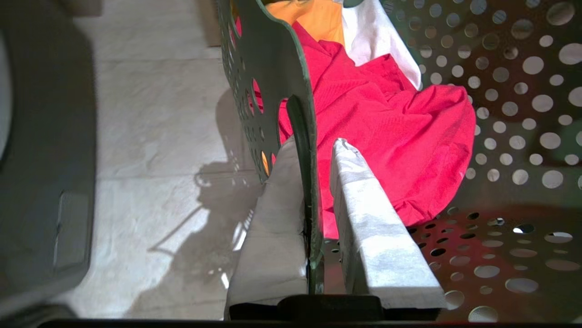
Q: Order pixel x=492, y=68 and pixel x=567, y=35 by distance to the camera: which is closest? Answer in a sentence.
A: The nearer one is pixel x=567, y=35.
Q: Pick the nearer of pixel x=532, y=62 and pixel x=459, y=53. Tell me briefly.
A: Pixel x=532, y=62, it seems.
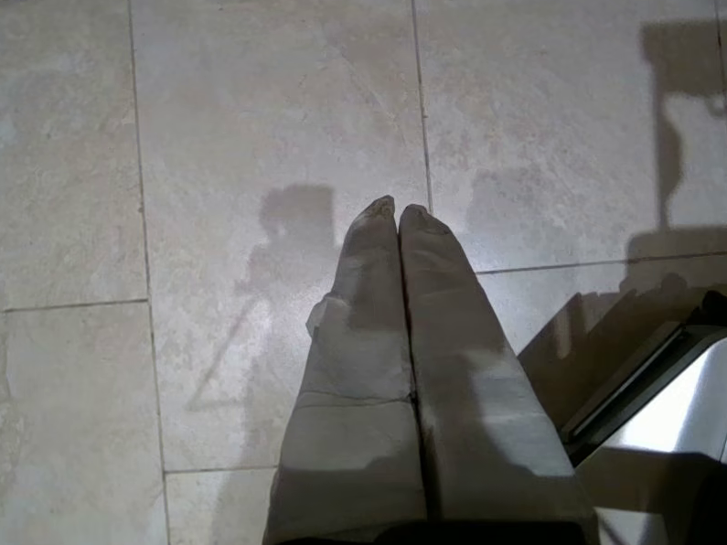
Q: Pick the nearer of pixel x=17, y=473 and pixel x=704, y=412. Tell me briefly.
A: Pixel x=704, y=412, it seems.
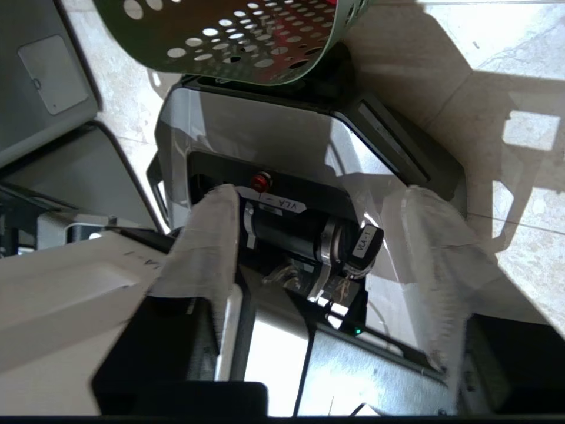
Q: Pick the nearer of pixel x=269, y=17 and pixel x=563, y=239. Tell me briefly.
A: Pixel x=269, y=17, it seems.
